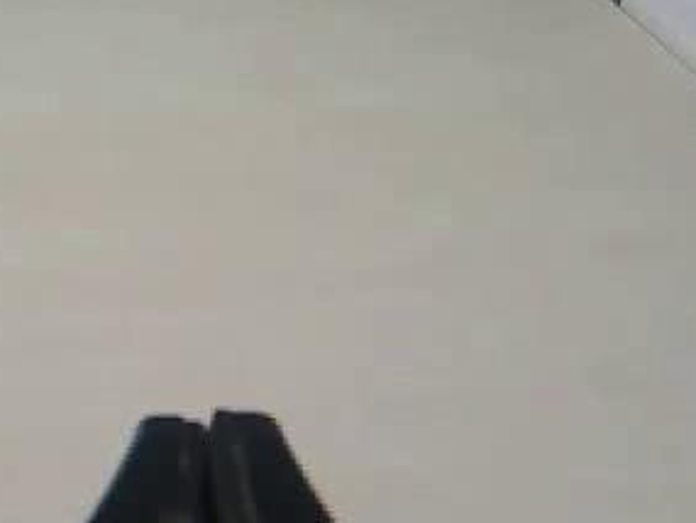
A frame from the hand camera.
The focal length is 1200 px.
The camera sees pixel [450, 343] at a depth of 437 millimetres.
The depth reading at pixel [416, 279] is 465 millimetres.
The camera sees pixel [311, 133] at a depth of 545 millimetres.
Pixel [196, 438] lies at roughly 109 millimetres from the camera.
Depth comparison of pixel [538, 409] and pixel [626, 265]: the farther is pixel [626, 265].
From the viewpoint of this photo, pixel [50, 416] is 384 millimetres away.
